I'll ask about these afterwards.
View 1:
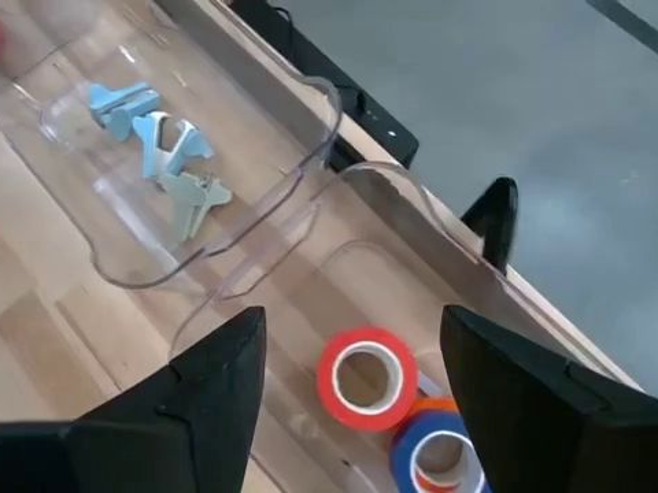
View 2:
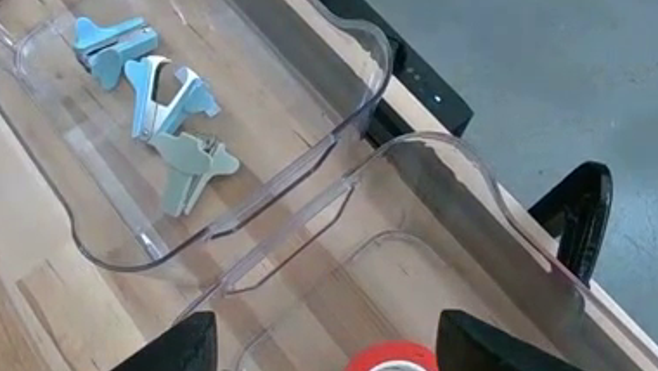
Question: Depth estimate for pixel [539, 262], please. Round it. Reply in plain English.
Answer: The image puts pixel [539, 262] at a depth of 31 centimeters.

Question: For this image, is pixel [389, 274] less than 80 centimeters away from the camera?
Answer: yes

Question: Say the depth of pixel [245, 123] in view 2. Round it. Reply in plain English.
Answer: Pixel [245, 123] in view 2 appears at a camera distance of 37 centimeters.

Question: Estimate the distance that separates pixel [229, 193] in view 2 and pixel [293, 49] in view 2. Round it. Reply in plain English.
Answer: The segment joining pixel [229, 193] in view 2 and pixel [293, 49] in view 2 has a length of 11 centimeters.

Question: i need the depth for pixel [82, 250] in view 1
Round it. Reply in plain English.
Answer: The range from the camera to pixel [82, 250] in view 1 is 34 centimeters.

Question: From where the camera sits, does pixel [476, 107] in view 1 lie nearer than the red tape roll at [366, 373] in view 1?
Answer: no

